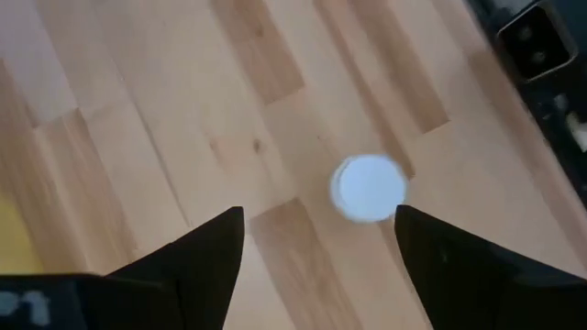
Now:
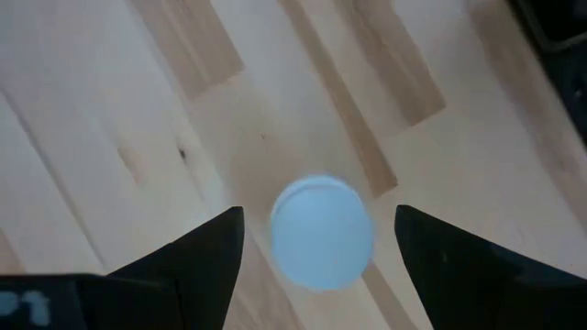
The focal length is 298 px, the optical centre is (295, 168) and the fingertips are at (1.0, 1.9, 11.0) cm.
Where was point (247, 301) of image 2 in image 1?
[298, 259]
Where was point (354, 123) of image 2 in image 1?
[384, 130]
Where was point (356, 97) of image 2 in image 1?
[385, 112]
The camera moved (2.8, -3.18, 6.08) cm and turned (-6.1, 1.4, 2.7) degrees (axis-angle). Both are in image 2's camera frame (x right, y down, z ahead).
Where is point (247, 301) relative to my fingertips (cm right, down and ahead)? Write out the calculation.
Same point in image 1: (298, 259)
Lens distortion: small
With the camera's turn undone = (298, 259) rotated by (6.1, -1.4, -2.7) degrees = (294, 225)
Disparity in y = 225 − 301 = -76 px
Pixels from centre = 225 − 168 = 57 px
Depth = (focal length × move down − pixels from centre × move ahead) ÷ disparity = (298 × (-3.18) − 57 × 6.08) ÷ (-76) = (-947.64 − 346.56) ÷ (-76) = -1294.2 ÷ (-76) = 17.0 cm
Right of the camera = (x − centre x) × depth ÷ focal length = (247 − 295) × 17.0 ÷ 298 = -2.7 cm
Down from the camera = (y − centre y) × depth ÷ focal length = (301 − 168) × 17.0 ÷ 298 = 7.6 cm
From the fingertips = (right, down, depth) − fingertips = (-2.7, 7.6, 17.0) − (1.0, 1.9, 11.0) = (-3.7, 5.7, 6.0) cm
Between the fingers? no
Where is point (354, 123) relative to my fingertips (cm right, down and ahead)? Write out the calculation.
Same point in image 1: (384, 130)
Lens distortion: small
With the camera's turn undone = (384, 130) rotated by (6.1, -1.4, -2.7) degrees = (375, 94)
Disparity in y = 94 − 123 = -29 px
Pixels from centre = 94 − 168 = -74 px
Depth = (focal length × move down − pixels from centre × move ahead) ÷ disparity = (298 × (-3.18) − (-74) × 6.08) ÷ (-29) = (-947.64 − (-449.92)) ÷ (-29) = -497.72 ÷ (-29) = 17.2 cm
Right of the camera = (x − centre x) × depth ÷ focal length = (354 − 295) × 17.2 ÷ 298 = 3.4 cm
Down from the camera = (y − centre y) × depth ÷ focal length = (123 − 168) × 17.2 ÷ 298 = -2.6 cm
From the fingertips = (right, down, depth) − fingertips = (3.4, -2.6, 17.2) − (1.0, 1.9, 11.0) = (2.4, -4.5, 6.2) cm
Between the fingers? no
